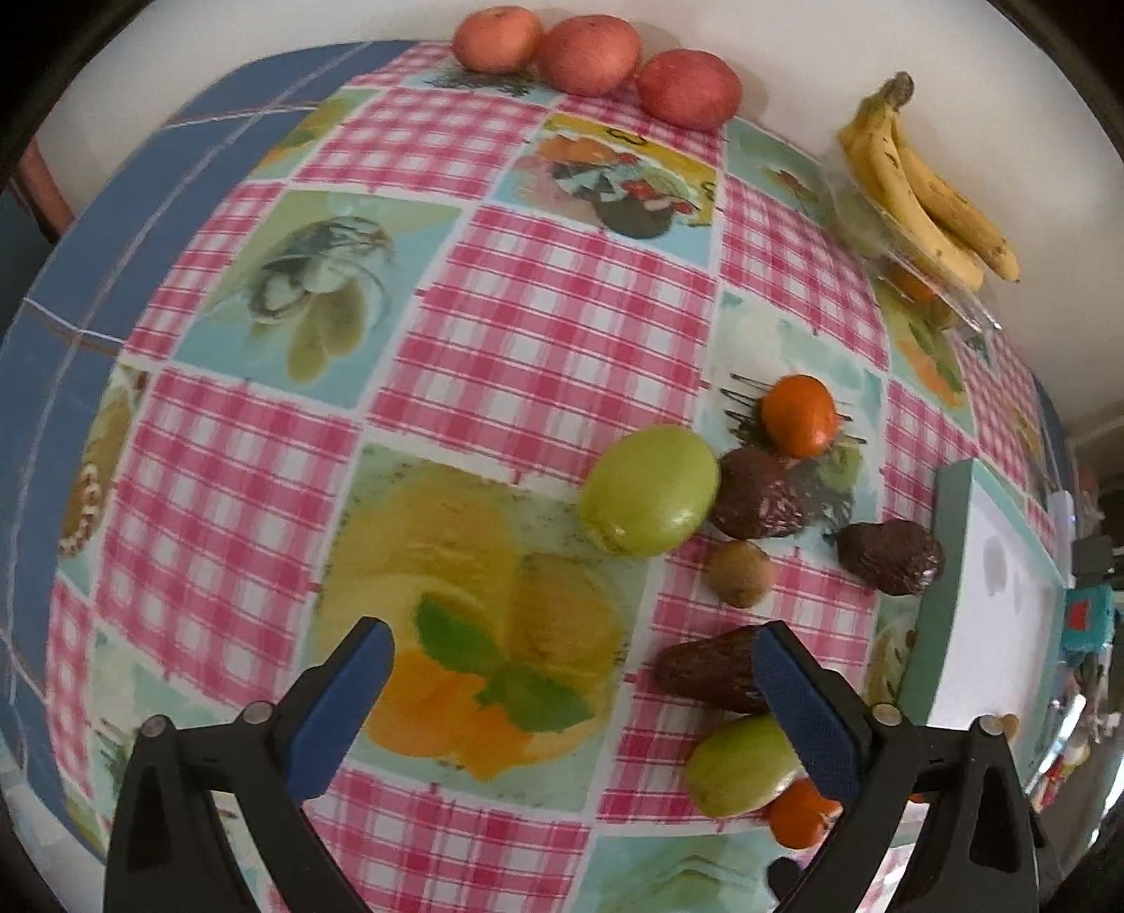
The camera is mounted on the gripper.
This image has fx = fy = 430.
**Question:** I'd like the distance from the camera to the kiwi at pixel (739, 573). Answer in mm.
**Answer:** The depth is 143 mm.

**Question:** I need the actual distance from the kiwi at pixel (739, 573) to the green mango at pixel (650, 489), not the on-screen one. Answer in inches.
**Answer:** About 2.0 in, straight-line.

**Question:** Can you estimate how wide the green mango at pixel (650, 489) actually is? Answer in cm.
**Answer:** It's about 4.9 cm across.

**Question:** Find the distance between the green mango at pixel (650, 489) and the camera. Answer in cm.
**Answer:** Maybe 12.7 cm.

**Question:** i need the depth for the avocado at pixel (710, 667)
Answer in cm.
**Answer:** It's roughly 13.1 cm from the lens.

